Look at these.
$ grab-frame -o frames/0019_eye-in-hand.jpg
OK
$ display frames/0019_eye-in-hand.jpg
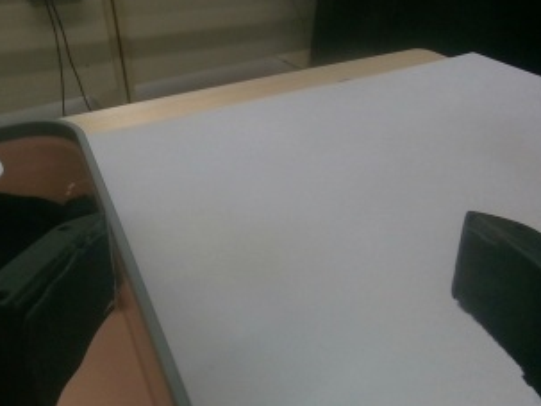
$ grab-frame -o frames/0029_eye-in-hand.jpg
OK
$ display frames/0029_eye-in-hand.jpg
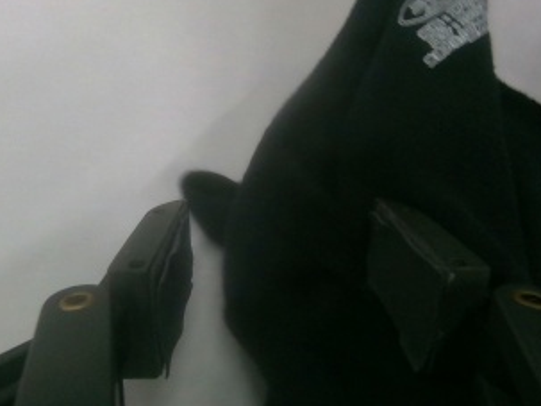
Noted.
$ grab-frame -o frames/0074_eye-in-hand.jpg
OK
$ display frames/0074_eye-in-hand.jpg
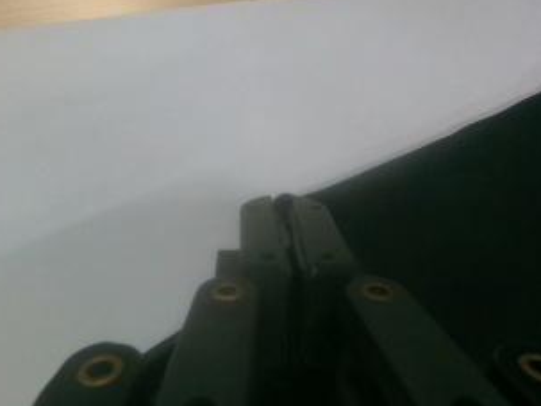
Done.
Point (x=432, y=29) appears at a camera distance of 0.294 m.
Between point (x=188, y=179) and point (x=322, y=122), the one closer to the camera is point (x=188, y=179).
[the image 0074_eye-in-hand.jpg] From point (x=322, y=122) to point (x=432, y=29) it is 0.153 m.
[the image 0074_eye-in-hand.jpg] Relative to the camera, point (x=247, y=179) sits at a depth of 0.173 m.
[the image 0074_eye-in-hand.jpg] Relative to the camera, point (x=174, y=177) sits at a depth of 0.162 m.
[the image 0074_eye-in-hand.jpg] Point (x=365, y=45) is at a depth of 0.256 m.
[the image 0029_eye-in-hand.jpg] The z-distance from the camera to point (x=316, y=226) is 0.101 m.
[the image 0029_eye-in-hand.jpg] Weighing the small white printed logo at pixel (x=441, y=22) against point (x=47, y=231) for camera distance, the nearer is the small white printed logo at pixel (x=441, y=22).
